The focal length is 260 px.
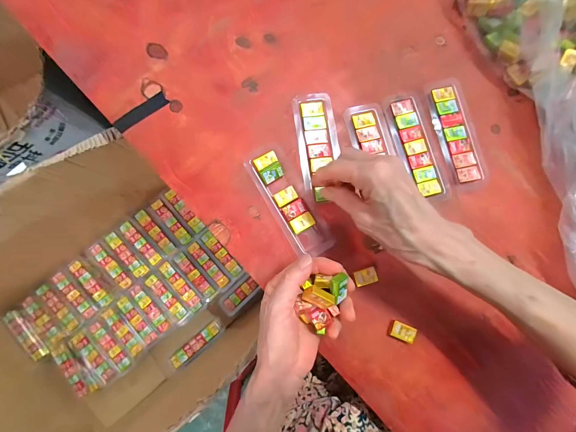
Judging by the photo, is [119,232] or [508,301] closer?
[508,301]

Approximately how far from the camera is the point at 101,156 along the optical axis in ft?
1.359

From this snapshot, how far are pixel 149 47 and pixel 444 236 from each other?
1.272 ft

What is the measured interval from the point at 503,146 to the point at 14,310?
961mm

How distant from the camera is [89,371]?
57.5 cm

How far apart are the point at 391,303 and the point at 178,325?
0.506m

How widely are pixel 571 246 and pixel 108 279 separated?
2.645ft

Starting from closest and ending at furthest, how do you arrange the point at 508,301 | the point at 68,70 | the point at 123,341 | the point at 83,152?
the point at 508,301 → the point at 68,70 → the point at 83,152 → the point at 123,341

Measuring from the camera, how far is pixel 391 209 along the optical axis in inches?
8.02

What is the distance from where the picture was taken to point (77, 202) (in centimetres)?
51.8

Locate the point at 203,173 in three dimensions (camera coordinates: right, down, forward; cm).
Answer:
(-9.8, -4.9, 30.6)

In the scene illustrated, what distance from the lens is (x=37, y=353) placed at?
57.4cm

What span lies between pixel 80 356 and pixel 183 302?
0.796 feet

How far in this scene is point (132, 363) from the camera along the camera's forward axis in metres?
0.579

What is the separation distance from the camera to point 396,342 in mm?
293

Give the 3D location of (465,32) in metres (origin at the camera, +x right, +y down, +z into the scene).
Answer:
(0.228, -0.236, 0.339)

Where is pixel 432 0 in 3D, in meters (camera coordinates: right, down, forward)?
(0.186, -0.277, 0.339)

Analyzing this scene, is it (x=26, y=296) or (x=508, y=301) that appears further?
(x=26, y=296)

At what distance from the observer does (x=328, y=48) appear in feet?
1.107

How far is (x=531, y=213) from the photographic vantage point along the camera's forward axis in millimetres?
315

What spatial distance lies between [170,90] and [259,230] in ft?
0.664

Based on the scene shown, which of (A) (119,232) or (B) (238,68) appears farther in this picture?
(A) (119,232)

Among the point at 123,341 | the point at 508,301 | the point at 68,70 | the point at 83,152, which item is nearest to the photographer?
the point at 508,301
